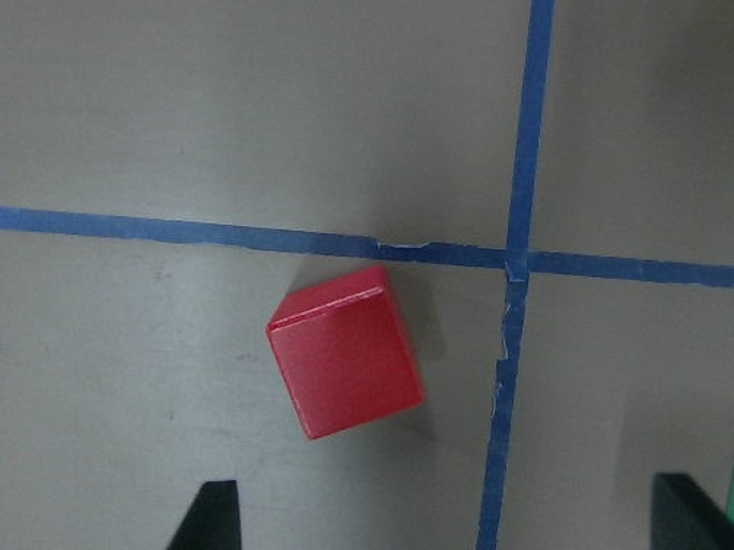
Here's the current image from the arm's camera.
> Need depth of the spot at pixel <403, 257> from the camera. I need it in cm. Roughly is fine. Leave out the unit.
26
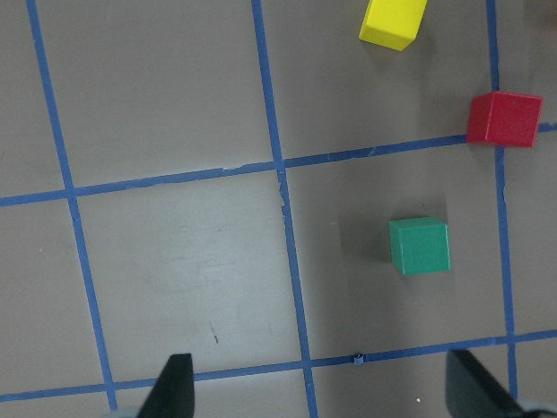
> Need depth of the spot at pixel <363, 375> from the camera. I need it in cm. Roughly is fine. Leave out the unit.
50
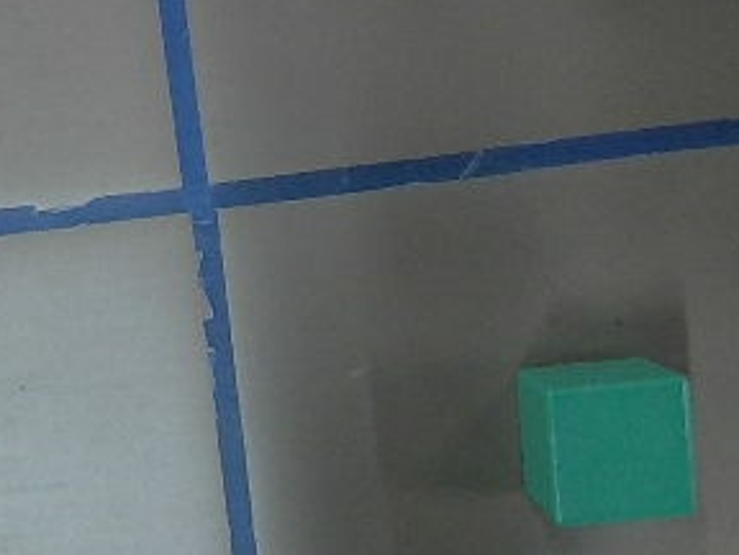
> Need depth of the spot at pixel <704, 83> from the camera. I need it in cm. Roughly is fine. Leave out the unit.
47
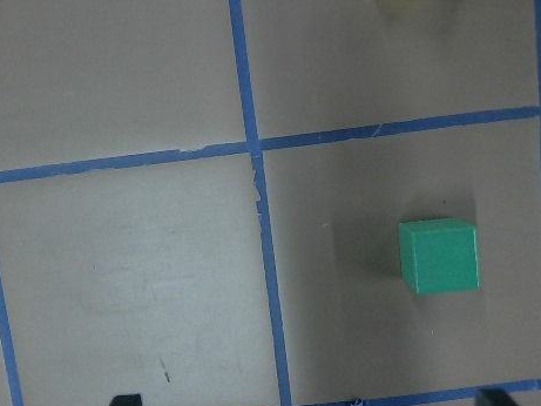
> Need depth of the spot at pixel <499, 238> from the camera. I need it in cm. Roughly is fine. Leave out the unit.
46
